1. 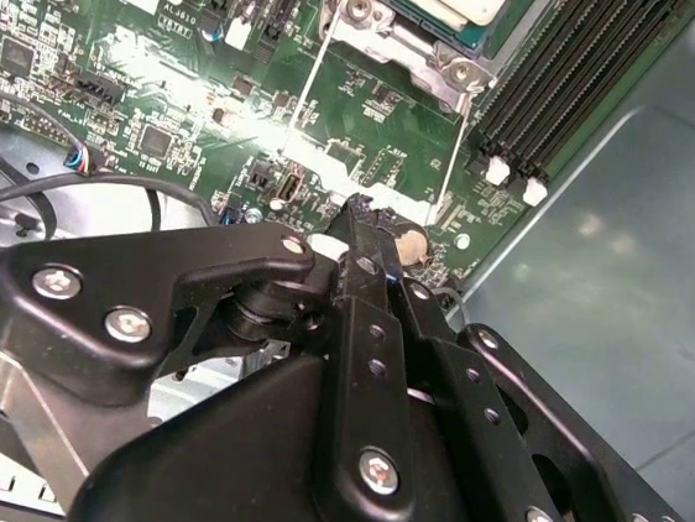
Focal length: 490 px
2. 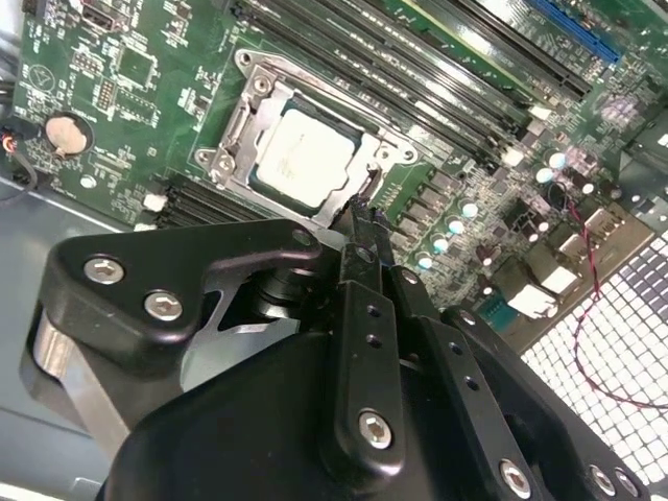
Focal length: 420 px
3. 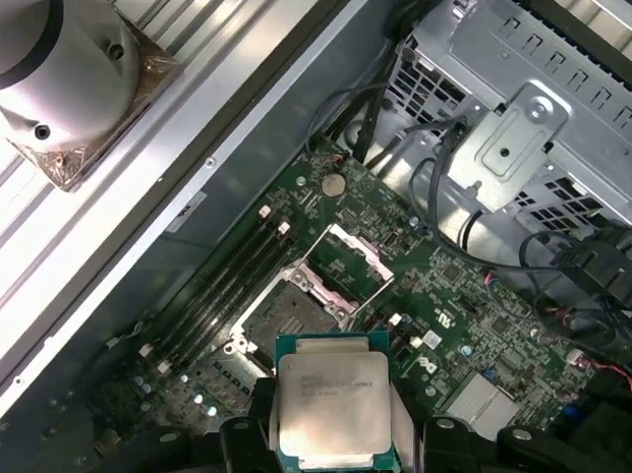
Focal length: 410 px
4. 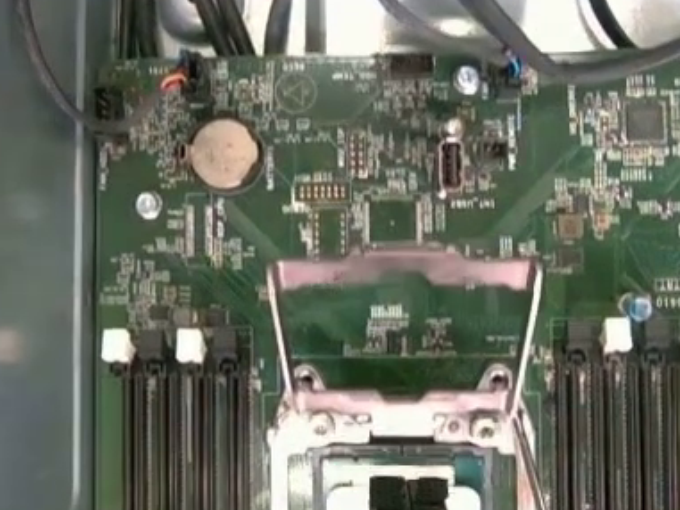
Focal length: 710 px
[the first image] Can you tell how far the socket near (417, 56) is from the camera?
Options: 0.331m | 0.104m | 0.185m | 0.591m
0.185m

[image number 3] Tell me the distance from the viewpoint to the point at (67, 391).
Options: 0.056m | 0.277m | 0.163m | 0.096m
0.277m

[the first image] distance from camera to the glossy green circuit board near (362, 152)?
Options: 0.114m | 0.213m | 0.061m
0.213m

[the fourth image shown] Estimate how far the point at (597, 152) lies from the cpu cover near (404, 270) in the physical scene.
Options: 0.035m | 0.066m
0.066m

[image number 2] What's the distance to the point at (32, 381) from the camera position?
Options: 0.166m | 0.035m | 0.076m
0.076m

